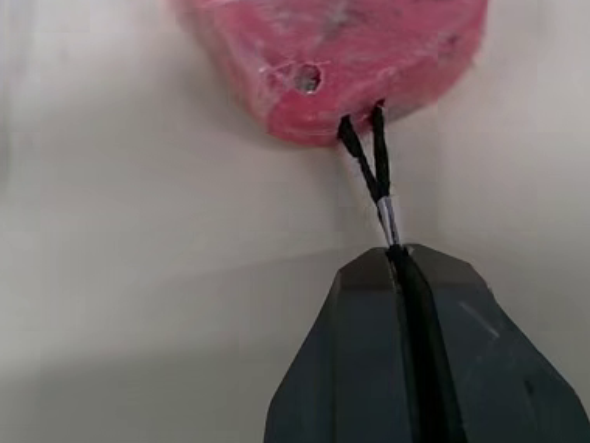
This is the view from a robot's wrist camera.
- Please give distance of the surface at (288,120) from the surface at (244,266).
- Just about 2.6 centimeters.
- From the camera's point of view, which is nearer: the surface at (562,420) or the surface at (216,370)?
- The surface at (562,420).
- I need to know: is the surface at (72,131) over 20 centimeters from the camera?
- No.
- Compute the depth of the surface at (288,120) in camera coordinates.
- Approximately 10.4 centimeters.
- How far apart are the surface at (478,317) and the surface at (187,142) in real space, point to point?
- Roughly 6.2 centimeters.
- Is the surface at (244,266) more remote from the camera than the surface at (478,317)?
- Yes.
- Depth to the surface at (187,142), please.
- Maybe 11.0 centimeters.
